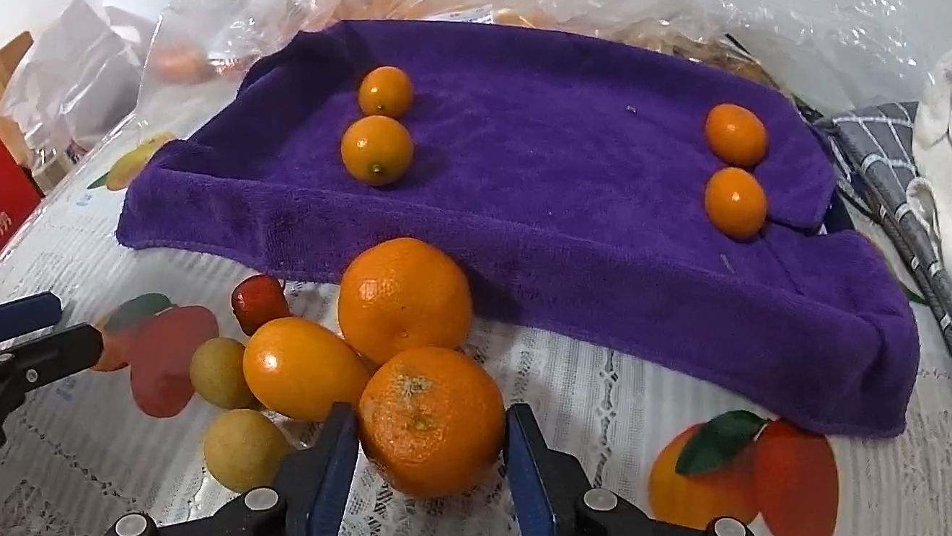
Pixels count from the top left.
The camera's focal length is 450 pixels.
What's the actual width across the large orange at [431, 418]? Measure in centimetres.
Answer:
3.6 cm
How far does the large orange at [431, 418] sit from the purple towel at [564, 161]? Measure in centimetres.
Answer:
15.9 cm
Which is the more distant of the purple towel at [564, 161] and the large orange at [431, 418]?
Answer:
The purple towel
